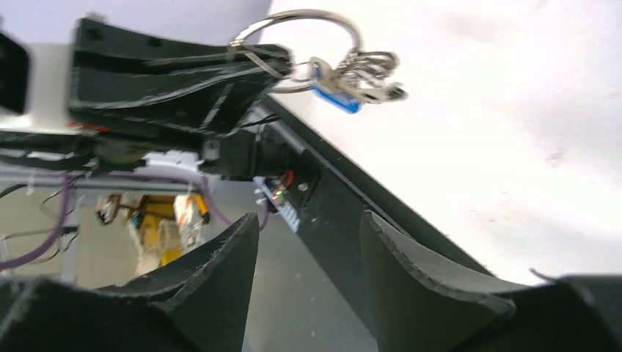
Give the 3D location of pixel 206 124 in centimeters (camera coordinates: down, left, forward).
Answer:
(-3.9, 7.5, 22.4)

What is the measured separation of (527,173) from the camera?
27.9 cm

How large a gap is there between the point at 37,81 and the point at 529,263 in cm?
38.4

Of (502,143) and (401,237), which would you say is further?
(502,143)

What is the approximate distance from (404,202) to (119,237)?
10.778 feet

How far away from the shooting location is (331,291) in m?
0.456

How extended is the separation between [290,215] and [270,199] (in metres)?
0.071

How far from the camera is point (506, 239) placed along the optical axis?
28.8 cm

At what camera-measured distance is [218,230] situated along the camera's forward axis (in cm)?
78.3

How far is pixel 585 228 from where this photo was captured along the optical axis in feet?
0.806

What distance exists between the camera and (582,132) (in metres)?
0.251

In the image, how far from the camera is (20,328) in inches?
1.25

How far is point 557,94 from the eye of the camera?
0.265 m

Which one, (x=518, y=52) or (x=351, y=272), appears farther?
(x=351, y=272)

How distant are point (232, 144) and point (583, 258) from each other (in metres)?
0.426

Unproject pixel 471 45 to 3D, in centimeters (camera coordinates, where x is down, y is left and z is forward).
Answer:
(-13.8, -16.5, 32.5)

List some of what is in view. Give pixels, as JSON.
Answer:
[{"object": "keyring", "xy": [308, 12]}, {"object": "blue-headed key", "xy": [333, 96]}]

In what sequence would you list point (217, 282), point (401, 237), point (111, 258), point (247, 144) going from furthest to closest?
point (111, 258) > point (247, 144) > point (401, 237) > point (217, 282)
